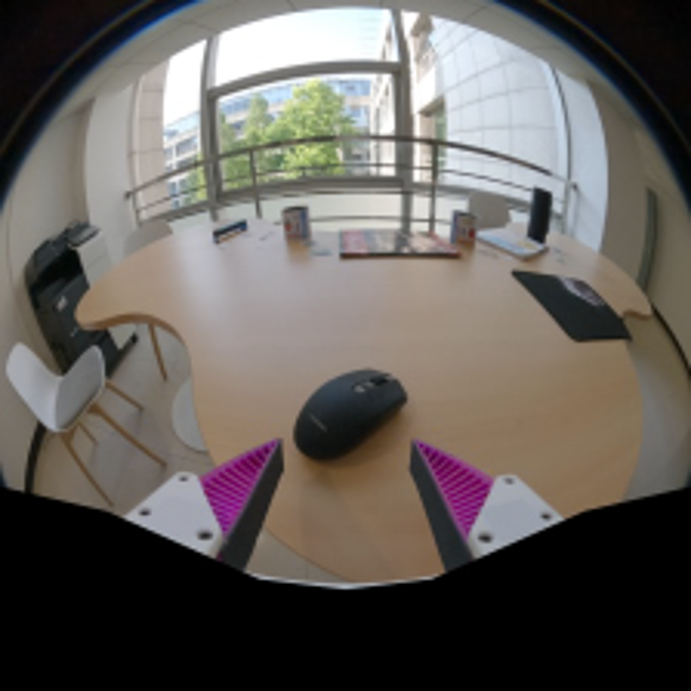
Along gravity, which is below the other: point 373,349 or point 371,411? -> point 373,349
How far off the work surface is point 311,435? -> 2.7 cm
